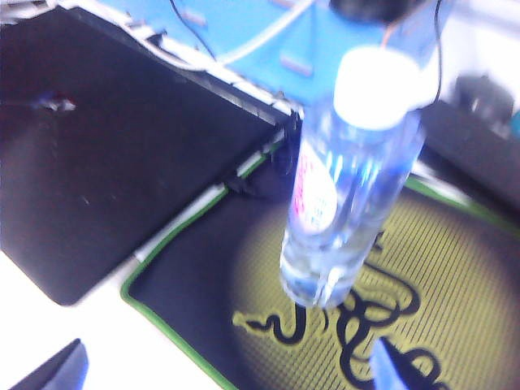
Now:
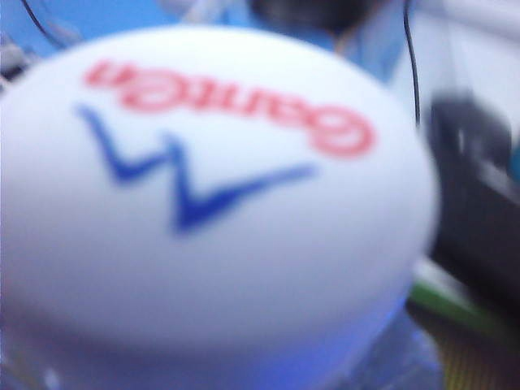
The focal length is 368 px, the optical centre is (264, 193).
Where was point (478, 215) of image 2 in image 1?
[477, 150]
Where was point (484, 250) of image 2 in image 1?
[477, 170]
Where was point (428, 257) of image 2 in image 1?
[440, 177]
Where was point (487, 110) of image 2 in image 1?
[500, 85]
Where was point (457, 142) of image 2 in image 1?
[471, 106]
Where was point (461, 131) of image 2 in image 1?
[477, 99]
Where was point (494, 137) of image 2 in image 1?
[501, 104]
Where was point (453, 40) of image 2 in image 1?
[476, 31]
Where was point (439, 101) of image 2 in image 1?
[463, 78]
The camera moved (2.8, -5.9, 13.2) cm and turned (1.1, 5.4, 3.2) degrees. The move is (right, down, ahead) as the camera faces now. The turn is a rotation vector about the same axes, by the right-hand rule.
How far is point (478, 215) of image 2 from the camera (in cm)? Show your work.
In image 1: (477, 150)
Lens distortion: small
Without the rotation = (477, 150) rotated by (-1.1, -5.4, -3.2) degrees = (430, 149)
Parallax in y = 149 - 215 = -66 px
Pixels from centre = 149 - 193 = -44 px
Depth = (focal length * move down - pixels from centre * move ahead) / parallax = (368 * (-5.9) - (-44) * 13.2) / (-66) = (-2171.2 - (-580.8)) / (-66) = -1590.4 / (-66) = 24.1 cm
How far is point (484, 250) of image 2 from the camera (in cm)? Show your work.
In image 1: (477, 170)
Lens distortion: small
Without the rotation = (477, 170) rotated by (-1.1, -5.4, -3.2) degrees = (431, 168)
Parallax in y = 168 - 250 = -82 px
Pixels from centre = 168 - 193 = -25 px
Depth = (focal length * move down - pixels from centre * move ahead) / parallax = (368 * (-5.9) - (-25) * 13.2) / (-82) = (-2171.2 - (-330)) / (-82) = -1841.2 / (-82) = 22.5 cm
